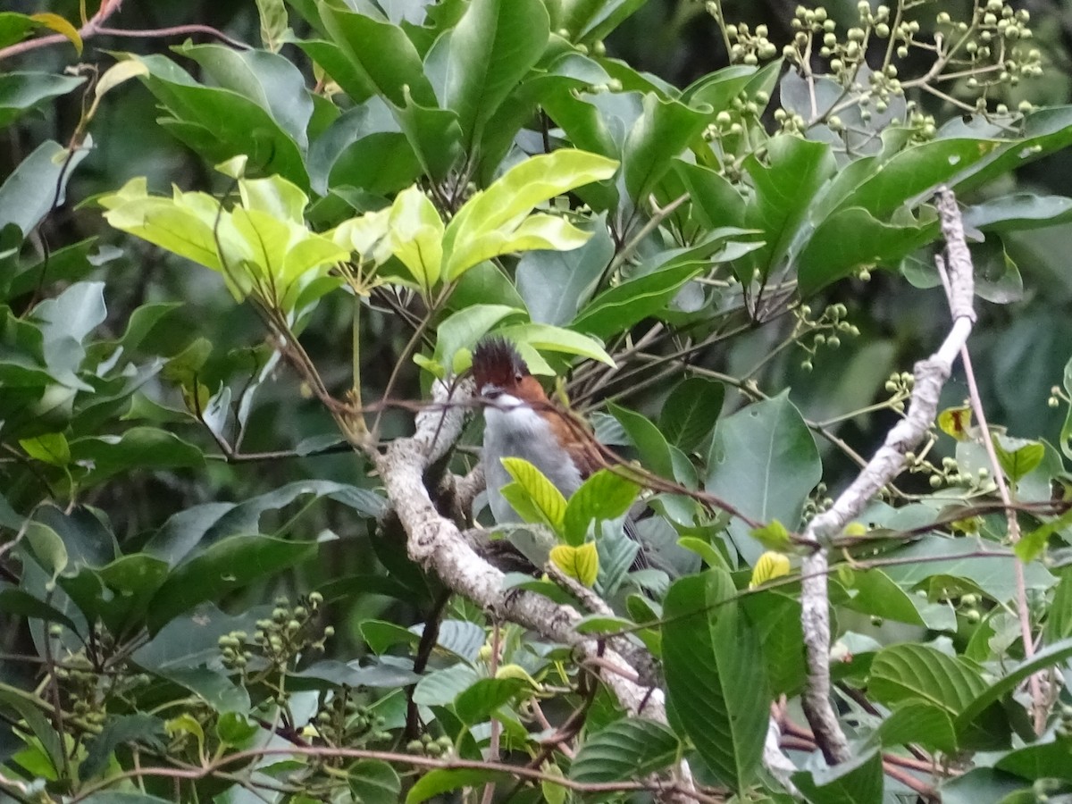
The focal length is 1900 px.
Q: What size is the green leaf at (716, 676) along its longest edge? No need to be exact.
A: 4 inches.
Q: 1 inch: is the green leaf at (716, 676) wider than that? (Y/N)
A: Y.
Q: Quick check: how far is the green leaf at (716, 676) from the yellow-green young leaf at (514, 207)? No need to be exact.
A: 12 inches.
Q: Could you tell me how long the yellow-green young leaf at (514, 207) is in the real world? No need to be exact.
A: 4 inches.
